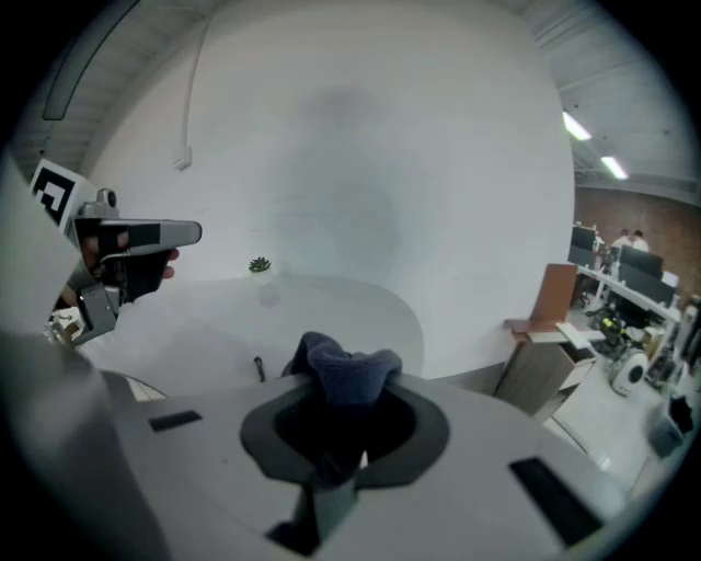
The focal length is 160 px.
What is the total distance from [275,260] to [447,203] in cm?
65.5

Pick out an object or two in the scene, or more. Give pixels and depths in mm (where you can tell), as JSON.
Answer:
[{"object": "table", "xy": [328, 308]}, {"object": "plant", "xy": [259, 265], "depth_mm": 474}, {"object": "cloth", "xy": [351, 368]}]

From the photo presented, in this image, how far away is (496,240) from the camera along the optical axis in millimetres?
538

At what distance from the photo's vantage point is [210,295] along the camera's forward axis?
0.467 meters

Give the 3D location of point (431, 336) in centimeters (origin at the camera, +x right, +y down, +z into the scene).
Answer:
(35.6, 24.9, 70.0)

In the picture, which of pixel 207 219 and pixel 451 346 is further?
pixel 451 346

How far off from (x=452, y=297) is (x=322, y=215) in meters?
0.602

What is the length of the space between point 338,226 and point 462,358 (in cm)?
91.4

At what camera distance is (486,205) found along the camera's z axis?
0.493m

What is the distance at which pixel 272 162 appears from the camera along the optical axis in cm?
46.1

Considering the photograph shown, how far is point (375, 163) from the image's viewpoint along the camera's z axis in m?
0.465

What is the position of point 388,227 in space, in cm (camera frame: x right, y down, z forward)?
(11.8, -18.8, 53.8)

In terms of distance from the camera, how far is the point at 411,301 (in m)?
0.637

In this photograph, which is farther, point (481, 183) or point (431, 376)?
point (431, 376)

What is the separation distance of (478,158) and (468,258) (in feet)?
1.256

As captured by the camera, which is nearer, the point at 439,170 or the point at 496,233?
the point at 439,170

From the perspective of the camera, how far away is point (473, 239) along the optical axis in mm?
542

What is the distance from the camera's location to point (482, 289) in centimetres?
61.7
